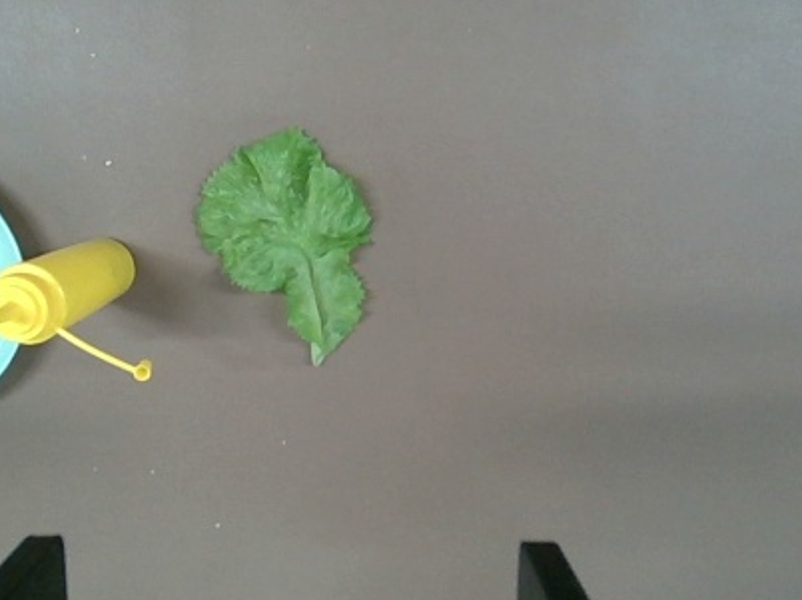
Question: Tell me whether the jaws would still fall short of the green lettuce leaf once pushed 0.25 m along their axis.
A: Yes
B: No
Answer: A

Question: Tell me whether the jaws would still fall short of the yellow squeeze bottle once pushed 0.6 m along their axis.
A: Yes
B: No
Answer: B

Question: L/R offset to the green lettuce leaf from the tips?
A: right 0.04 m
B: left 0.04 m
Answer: B

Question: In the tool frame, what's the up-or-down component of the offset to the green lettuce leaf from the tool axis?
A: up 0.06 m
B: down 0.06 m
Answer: A

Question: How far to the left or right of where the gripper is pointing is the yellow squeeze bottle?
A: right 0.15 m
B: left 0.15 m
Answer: B

